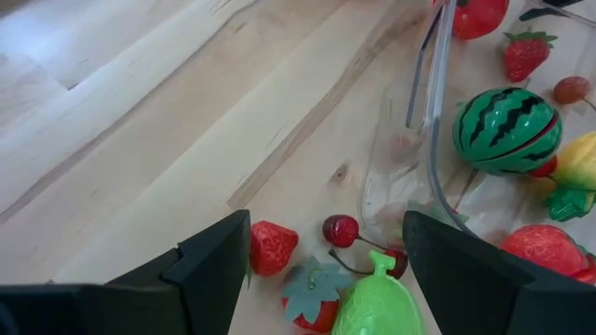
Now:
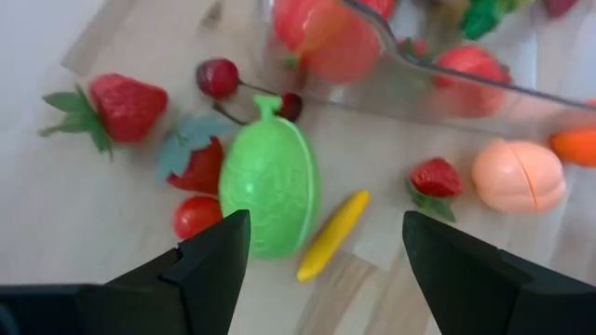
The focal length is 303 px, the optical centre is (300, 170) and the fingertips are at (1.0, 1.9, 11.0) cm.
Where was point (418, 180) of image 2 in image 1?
out of view
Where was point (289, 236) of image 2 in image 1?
out of view
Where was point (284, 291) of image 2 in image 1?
out of view
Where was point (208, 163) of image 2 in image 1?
[330, 311]
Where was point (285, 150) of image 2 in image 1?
[395, 309]
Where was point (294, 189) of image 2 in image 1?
out of view
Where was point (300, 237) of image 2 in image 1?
out of view
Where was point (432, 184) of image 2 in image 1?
out of view
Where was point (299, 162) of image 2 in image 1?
[410, 324]
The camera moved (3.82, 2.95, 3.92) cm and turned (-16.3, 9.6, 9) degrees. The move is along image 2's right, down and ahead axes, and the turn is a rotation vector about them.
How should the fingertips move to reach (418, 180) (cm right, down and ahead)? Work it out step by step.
Match in image 1: out of view, so can't triangulate
Estimated depth ~ 19.0 cm
Right of the camera = (x - centre x) * depth / focal length = (418 - 300) * 19.0 / 303 = 7.4 cm
Down from the camera = (y - centre y) * depth / focal length = (180 - 170) * 19.0 / 303 = 0.6 cm
Offset = (right, down, depth) - fingertips = (7.4, 0.6, 19.0) - (1.0, 1.9, 11.0) = (6.4, -1.3, 8.0) cm
Between the fingers? no
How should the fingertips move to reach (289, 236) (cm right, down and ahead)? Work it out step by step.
Match in image 1: out of view, so can't triangulate
Estimated depth ~ 14.0 cm
Right of the camera = (x - centre x) * depth / focal length = (289 - 300) * 14.0 / 303 = -0.5 cm
Down from the camera = (y - centre y) * depth / focal length = (236 - 170) * 14.0 / 303 = 3.0 cm
Offset = (right, down, depth) - fingertips = (-0.5, 3.0, 14.0) - (1.0, 1.9, 11.0) = (-1.5, 1.1, 3.0) cm
Between the fingers? no
